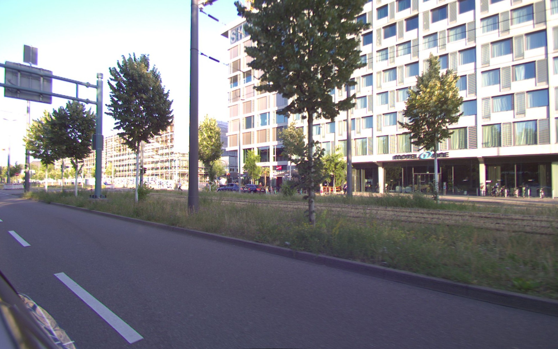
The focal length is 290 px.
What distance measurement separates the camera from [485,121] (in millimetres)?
30610

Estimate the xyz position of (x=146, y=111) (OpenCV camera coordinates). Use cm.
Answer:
(-593, -280, 1346)

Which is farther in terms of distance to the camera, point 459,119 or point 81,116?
point 81,116

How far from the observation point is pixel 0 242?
279 inches

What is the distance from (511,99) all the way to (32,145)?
152ft

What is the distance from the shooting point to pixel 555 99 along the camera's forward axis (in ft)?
88.5

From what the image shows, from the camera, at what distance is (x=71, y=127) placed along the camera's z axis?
814 inches

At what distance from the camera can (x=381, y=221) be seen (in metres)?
8.38

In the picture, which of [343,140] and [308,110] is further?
[343,140]

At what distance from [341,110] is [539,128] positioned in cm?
3149

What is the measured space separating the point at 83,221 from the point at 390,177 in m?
44.8

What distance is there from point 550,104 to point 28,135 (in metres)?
52.3

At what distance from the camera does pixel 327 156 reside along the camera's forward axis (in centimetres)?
3534

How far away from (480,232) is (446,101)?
1013 centimetres

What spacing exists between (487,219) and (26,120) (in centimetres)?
3999

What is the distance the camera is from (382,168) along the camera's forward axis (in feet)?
131

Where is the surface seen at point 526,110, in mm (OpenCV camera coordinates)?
(24675, -5987, 28399)

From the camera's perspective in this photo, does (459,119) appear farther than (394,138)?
No

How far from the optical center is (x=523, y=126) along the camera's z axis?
28770 mm

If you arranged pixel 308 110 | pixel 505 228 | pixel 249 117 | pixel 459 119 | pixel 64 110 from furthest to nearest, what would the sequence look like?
pixel 249 117, pixel 64 110, pixel 459 119, pixel 505 228, pixel 308 110

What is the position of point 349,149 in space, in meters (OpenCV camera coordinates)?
(10.67, -3.33, 41.19)

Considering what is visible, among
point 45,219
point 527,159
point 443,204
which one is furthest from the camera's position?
point 527,159

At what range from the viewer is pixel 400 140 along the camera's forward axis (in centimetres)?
3676
